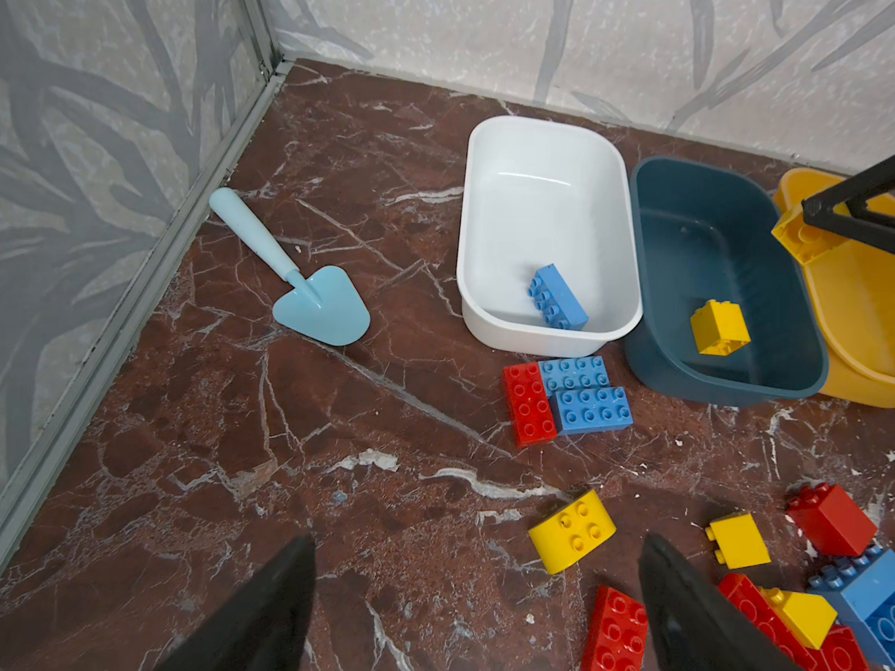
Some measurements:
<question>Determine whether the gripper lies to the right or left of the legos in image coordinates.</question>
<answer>left</answer>
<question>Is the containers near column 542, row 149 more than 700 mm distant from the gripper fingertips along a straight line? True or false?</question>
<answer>false</answer>
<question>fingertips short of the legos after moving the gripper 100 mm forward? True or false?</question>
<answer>true</answer>
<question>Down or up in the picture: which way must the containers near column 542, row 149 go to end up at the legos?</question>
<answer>down</answer>
